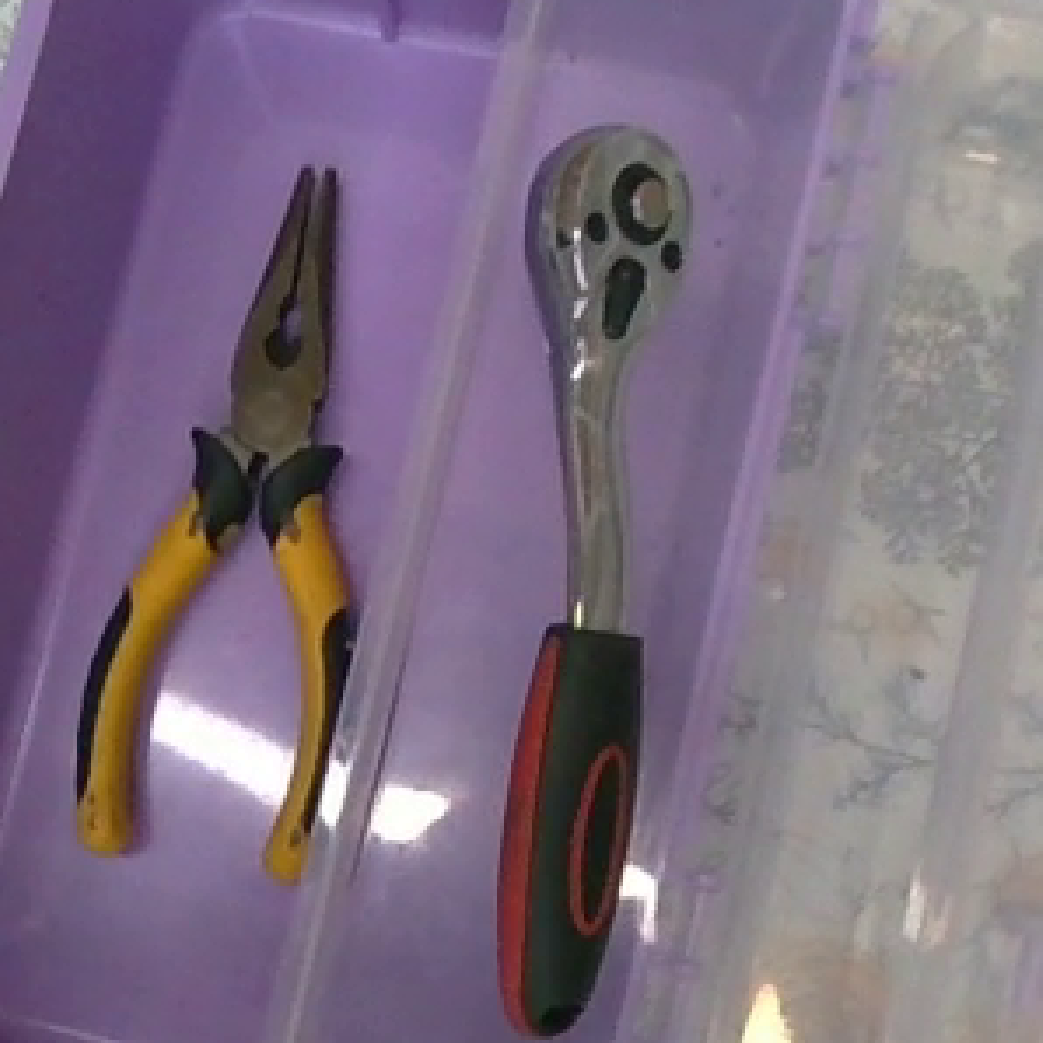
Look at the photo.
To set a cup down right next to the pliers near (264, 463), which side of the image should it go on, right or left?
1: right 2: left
2
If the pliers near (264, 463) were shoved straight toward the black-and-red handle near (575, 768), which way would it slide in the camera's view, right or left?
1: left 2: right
2
